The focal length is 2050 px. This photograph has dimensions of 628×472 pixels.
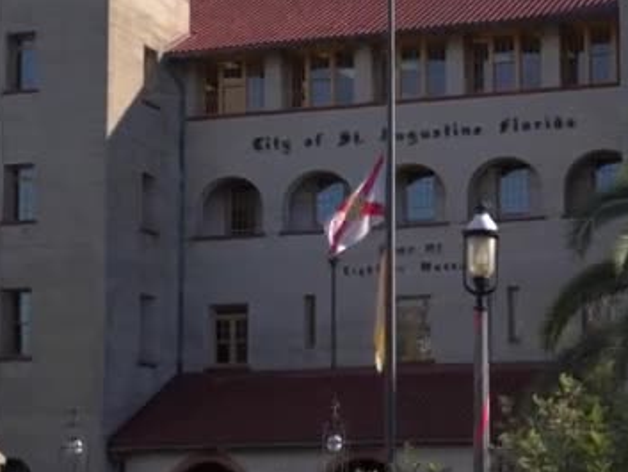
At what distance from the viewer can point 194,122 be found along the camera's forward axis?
53.1m

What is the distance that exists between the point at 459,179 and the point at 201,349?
26.6 ft

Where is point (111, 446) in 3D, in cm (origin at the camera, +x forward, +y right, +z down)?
(4913, -483, 500)

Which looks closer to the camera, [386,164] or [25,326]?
[386,164]

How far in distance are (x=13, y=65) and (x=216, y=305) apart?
7902 mm

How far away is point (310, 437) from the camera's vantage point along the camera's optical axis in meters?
48.3

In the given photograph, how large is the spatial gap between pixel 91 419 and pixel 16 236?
16.8 feet

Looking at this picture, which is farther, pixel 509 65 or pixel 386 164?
pixel 509 65

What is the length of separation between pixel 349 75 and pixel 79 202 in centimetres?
750

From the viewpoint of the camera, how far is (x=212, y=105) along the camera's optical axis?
5329 centimetres

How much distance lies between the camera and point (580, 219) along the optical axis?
35.7 metres

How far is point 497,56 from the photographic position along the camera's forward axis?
50193 millimetres

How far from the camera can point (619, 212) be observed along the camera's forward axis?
35054 millimetres

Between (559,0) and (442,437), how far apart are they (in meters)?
11.0

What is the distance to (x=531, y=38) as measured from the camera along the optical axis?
1957 inches

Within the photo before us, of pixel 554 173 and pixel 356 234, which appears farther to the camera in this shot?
pixel 554 173

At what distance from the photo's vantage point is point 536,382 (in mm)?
38432

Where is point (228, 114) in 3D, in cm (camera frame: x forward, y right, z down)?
(5265, -218, -309)

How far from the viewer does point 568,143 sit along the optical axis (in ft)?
160

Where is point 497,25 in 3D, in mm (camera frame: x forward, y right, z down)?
(49353, 4409, -5054)

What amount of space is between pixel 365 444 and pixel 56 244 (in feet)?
30.1
